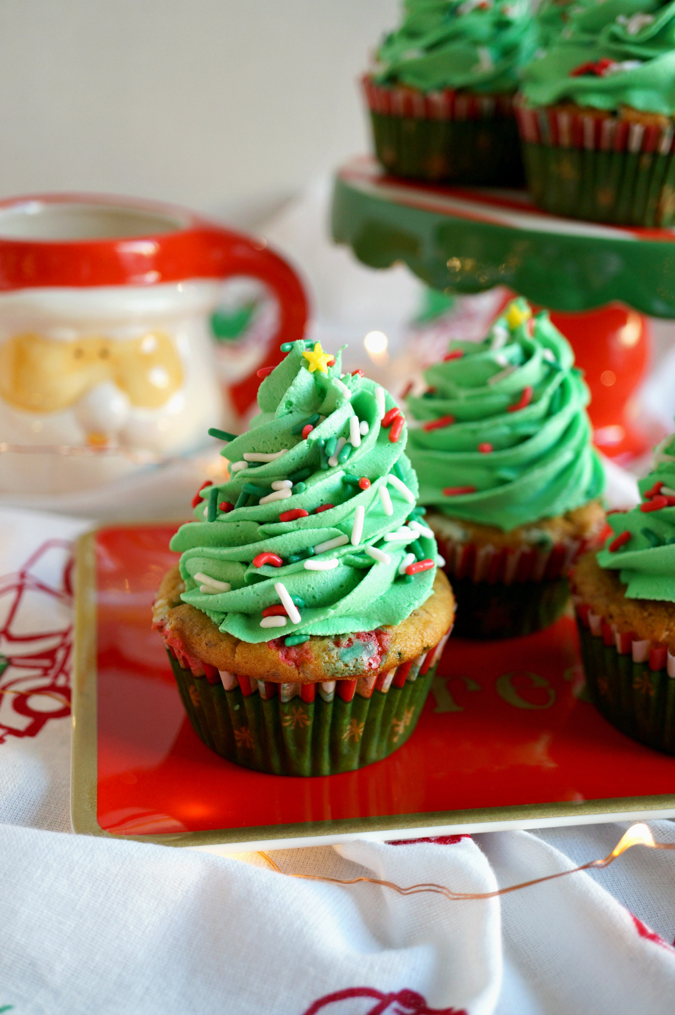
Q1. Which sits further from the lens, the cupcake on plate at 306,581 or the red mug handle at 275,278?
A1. the red mug handle

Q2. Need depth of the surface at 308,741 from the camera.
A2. 336 mm

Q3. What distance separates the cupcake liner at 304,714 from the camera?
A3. 334 mm

